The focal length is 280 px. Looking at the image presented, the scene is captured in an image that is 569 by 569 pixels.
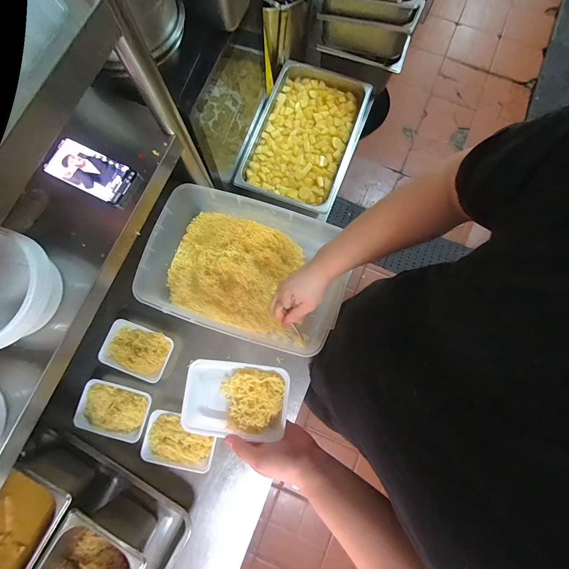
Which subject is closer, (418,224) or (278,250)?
(418,224)

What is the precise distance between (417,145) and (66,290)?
193.1cm

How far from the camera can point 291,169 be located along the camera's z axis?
0.951 metres

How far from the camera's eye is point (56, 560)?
580mm

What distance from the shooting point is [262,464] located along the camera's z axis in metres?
0.400

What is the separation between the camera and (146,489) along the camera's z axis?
24.49 inches

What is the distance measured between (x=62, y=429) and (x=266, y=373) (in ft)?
1.882

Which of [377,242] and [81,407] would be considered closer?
[377,242]

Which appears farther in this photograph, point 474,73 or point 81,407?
point 474,73

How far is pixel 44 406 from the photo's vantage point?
2.137ft

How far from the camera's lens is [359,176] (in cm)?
164.8

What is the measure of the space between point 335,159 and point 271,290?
0.565 metres

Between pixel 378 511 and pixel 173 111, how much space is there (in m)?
0.700

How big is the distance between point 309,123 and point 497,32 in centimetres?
198.6

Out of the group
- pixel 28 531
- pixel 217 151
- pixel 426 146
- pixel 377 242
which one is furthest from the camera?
pixel 426 146

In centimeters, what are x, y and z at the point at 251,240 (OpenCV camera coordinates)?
(-8.4, -11.2, 70.2)

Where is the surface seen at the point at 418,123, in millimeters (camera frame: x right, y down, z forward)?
(842, -1011, 1749)

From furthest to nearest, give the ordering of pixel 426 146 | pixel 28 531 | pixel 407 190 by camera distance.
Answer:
1. pixel 426 146
2. pixel 28 531
3. pixel 407 190

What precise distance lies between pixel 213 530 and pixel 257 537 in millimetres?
855

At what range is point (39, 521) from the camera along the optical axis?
57.4 cm

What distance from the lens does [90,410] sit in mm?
664

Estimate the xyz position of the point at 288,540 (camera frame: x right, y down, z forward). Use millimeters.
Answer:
(18, 1223, 1328)

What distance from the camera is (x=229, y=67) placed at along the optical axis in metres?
1.006
